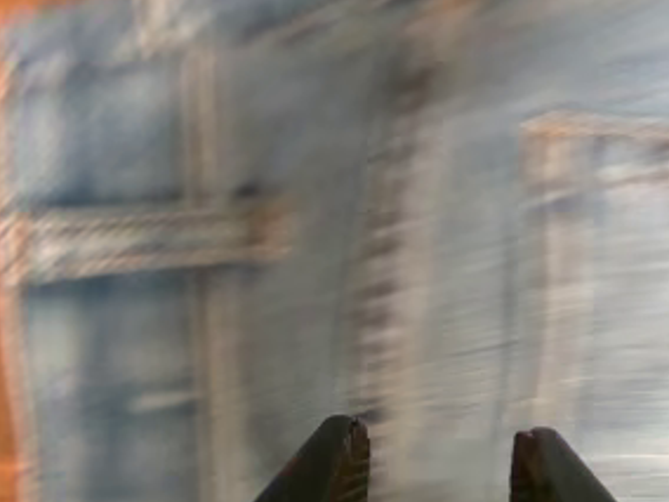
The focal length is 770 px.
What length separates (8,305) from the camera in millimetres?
215

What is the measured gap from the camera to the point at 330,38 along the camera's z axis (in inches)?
7.15

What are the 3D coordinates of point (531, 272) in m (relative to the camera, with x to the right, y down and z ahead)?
(0.048, 0.005, 0.182)

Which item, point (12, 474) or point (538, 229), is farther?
point (12, 474)

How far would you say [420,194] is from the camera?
0.605 ft

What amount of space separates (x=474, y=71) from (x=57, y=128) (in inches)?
4.16

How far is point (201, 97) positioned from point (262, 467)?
0.315 ft

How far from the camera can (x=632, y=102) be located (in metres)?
0.169

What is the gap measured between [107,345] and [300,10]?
0.100 meters

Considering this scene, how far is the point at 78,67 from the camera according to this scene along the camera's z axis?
0.647 ft

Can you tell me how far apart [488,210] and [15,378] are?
13.3cm

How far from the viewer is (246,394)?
0.205 metres

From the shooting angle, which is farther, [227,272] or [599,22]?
[227,272]

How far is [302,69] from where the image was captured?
18.5 centimetres

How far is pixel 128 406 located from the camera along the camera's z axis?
0.699 ft

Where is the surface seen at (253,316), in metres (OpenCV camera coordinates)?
(-0.020, 0.016, 0.200)

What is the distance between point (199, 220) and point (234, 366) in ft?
0.126

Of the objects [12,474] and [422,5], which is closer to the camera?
[422,5]

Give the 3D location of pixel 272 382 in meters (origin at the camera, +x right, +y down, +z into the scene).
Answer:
(-0.015, 0.033, 0.203)

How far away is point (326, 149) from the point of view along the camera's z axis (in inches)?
7.38

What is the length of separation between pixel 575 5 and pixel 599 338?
80 millimetres
